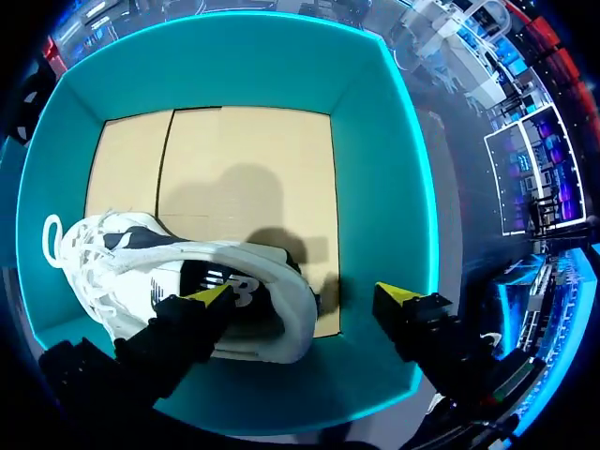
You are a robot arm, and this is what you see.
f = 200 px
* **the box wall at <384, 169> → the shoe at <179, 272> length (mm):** 159
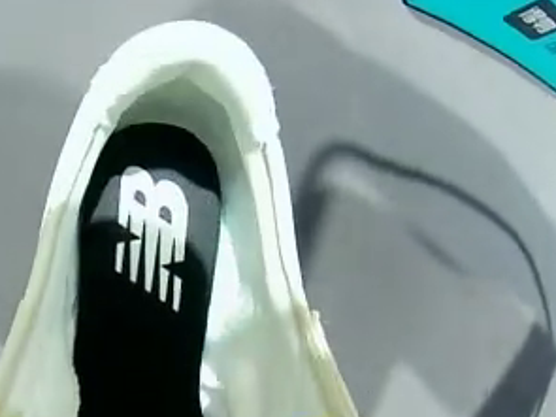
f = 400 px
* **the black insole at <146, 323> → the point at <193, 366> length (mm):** 28
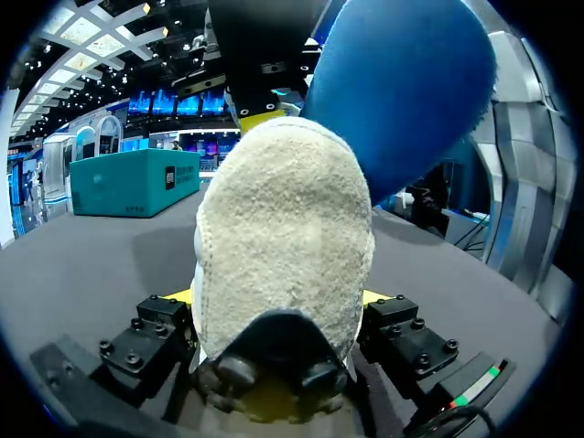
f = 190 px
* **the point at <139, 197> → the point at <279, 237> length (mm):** 387
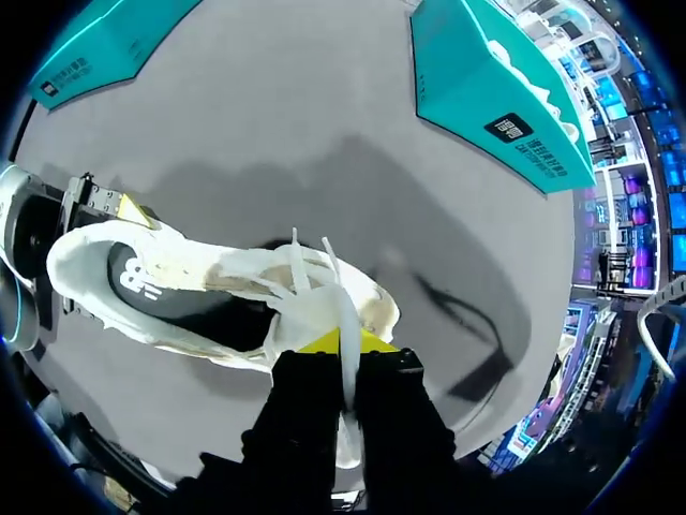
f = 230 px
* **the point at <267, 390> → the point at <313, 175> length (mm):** 227
